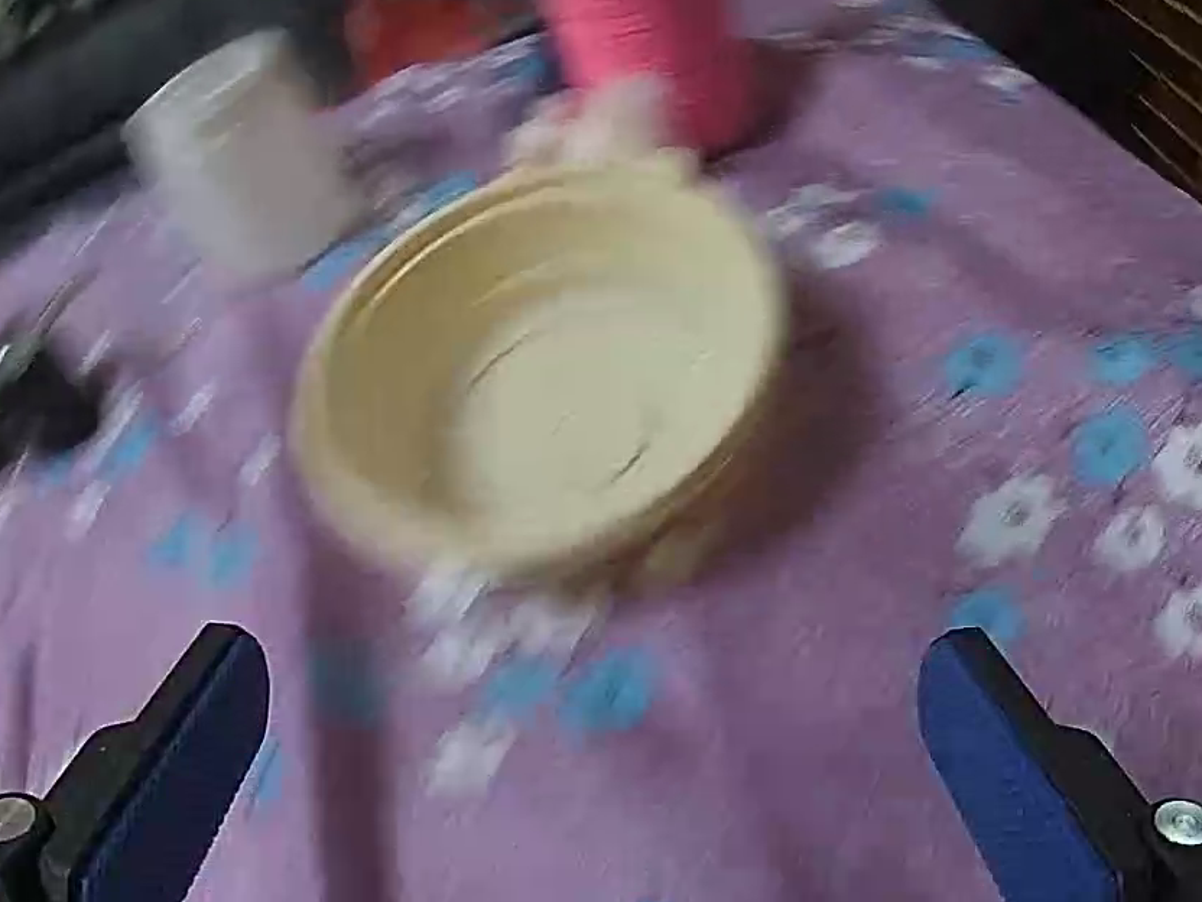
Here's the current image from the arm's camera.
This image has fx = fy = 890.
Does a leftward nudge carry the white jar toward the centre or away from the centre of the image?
away from the centre
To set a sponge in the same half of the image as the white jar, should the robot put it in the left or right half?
left
